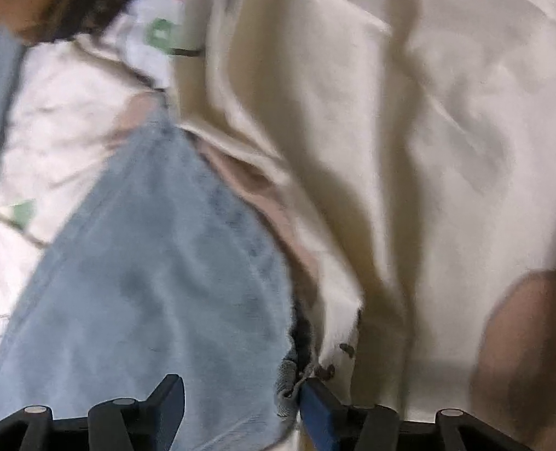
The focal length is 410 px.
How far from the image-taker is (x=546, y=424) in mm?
116

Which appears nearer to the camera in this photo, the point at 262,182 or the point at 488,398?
the point at 488,398

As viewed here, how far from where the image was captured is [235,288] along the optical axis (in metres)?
0.22

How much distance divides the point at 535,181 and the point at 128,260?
0.791 feet

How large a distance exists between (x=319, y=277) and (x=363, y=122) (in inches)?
2.80

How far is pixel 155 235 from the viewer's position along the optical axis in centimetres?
25.0

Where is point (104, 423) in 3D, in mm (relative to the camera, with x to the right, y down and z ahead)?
(-37, 41, 74)

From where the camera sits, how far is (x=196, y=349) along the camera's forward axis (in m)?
0.23

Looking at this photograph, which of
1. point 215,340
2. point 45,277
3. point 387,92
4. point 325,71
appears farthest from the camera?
point 45,277

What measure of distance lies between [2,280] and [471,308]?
1.590 feet

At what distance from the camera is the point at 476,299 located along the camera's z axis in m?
0.14

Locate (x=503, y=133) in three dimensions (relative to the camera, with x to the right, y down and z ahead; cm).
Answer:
(8.6, -3.9, 13.8)

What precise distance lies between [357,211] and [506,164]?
68 mm

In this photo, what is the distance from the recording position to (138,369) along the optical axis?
0.26 meters

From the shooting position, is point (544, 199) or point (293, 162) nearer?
point (544, 199)

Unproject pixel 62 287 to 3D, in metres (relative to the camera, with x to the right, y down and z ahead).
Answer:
(-0.181, 0.047, 0.307)

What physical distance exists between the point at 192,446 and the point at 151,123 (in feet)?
0.68

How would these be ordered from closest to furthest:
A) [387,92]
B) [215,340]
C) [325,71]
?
[387,92] → [325,71] → [215,340]

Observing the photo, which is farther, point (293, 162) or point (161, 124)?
point (161, 124)

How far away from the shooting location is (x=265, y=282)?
205mm

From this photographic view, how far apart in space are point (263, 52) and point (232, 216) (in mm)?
89

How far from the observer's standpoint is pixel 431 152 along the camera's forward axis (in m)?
0.16

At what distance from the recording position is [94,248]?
0.921 feet
